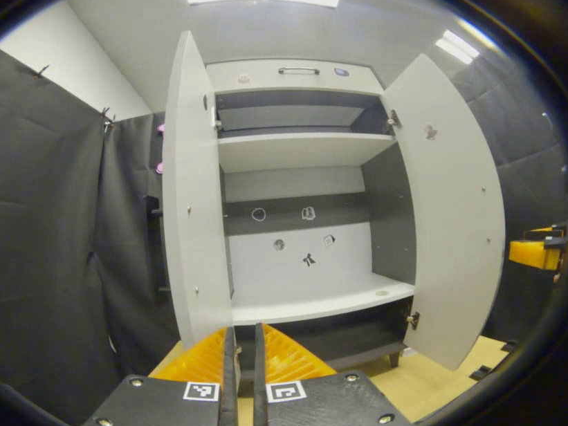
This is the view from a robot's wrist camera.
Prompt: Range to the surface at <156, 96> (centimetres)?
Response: 196.8 cm

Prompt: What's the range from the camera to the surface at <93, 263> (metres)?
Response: 0.678 m

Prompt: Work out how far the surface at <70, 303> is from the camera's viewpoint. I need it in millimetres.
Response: 481 mm

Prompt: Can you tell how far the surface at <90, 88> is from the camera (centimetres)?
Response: 93.8 cm

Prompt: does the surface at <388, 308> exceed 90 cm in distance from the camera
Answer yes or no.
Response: no

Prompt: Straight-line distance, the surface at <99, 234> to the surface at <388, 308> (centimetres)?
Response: 119.7 cm

